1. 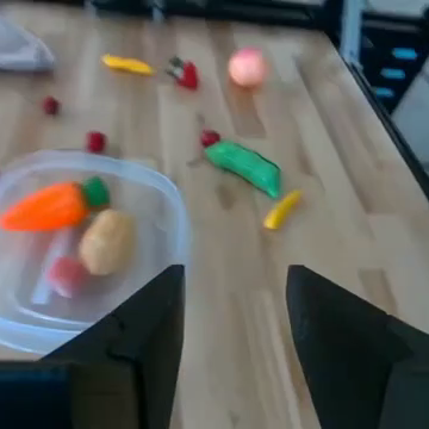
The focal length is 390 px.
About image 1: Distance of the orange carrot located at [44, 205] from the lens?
31.1 centimeters.

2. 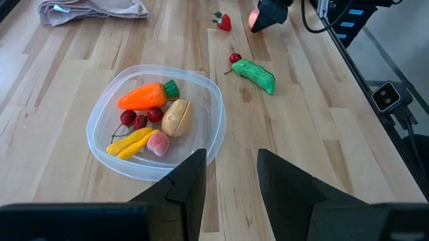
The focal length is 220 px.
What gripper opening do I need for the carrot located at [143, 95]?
3.7 centimeters.

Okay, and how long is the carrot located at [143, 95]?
9.2 centimeters.

